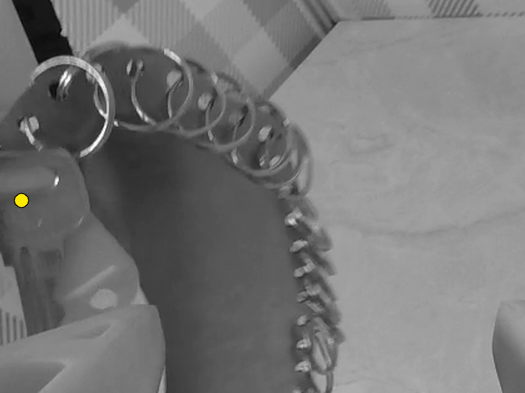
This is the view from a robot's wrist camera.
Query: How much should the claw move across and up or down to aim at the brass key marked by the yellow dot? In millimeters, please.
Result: left: 66, up: 14
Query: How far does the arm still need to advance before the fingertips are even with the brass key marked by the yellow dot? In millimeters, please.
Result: 22
